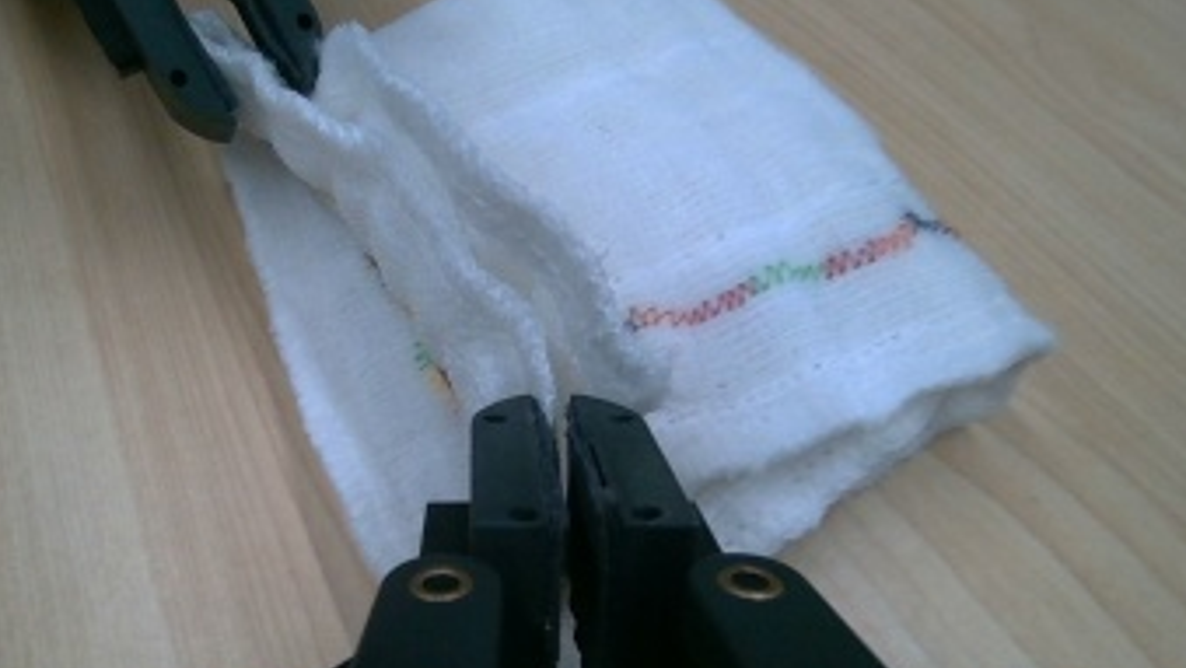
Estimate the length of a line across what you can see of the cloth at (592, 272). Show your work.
Real size: about 13.9 cm
Edges: (270, 310), (951, 230)
Apparent size = sqrt((951 - 270)^2 + (310 - 230)^2) = 686 px
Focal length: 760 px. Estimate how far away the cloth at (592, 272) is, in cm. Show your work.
Distance = focal length * real size / apparent size = 760 * 13.9 / 686 = 15.4 cm
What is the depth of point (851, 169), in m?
0.15
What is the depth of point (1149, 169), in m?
0.20
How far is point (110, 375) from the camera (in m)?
0.16
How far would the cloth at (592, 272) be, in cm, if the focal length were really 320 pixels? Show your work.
Distance = focal length * real size / apparent size = 320 * 13.9 / 686 = 6.5 cm
